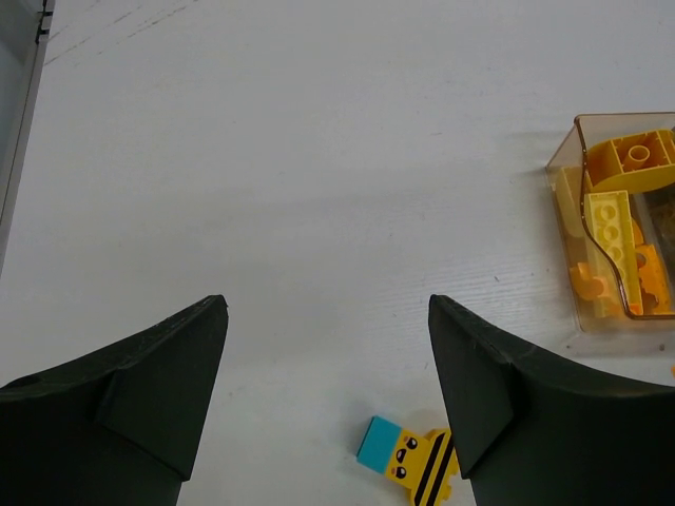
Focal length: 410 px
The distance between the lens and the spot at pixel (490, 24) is 43.5 cm.
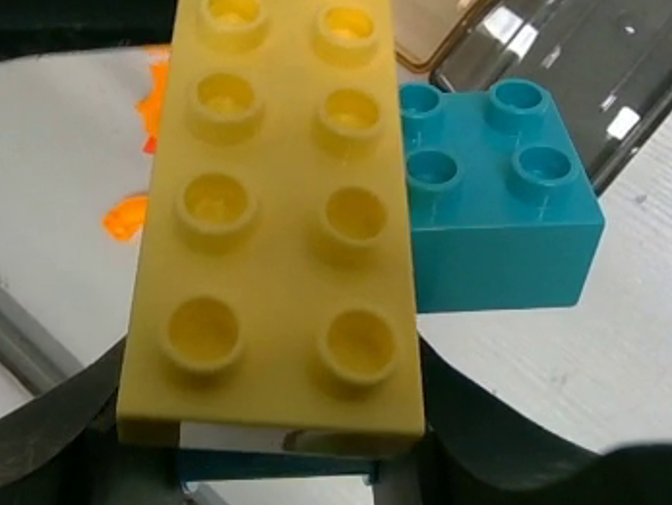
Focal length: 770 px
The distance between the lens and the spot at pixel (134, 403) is 7.9 cm.
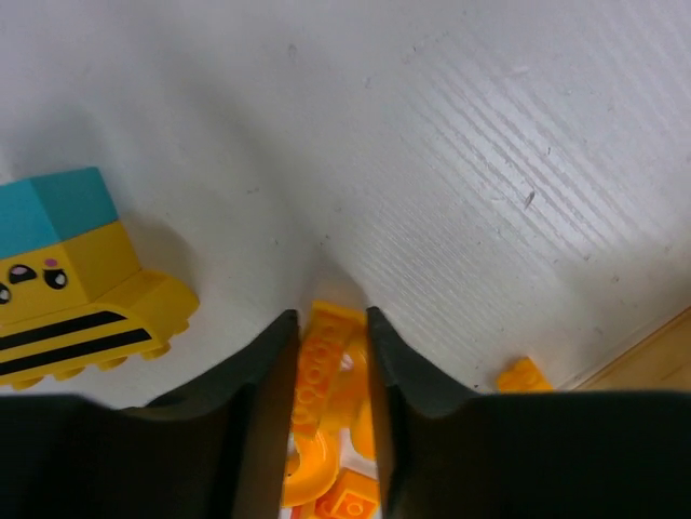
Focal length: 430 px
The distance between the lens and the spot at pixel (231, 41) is 12.9 cm.
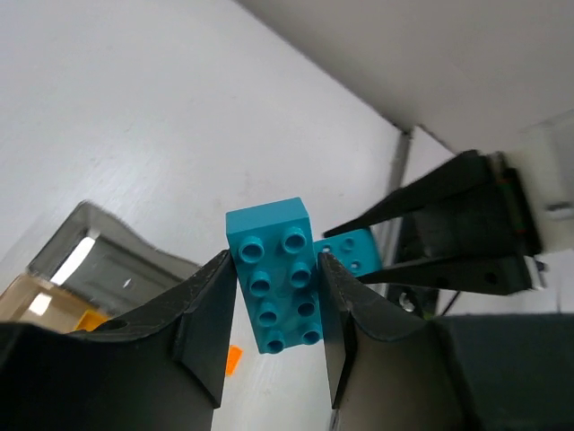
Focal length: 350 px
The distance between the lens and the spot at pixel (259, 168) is 52.0 cm.
